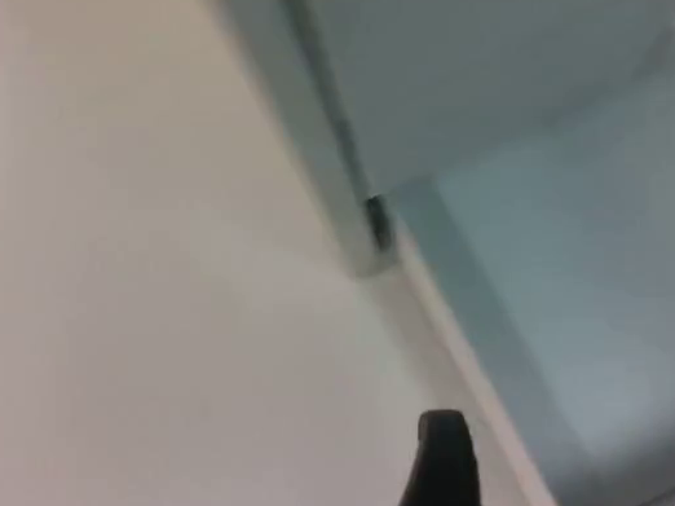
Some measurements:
<question>point 595,20 vs point 133,390, which is further away</question>
<answer>Point 133,390 is deeper.</answer>
<question>Point 590,311 closer than 20 cm to the lens?</question>
<answer>nope</answer>
<question>Taking depth into account, what's the distance between point 427,295 and point 334,89? No need to be exact.</question>
<answer>Approximately 19 cm.</answer>
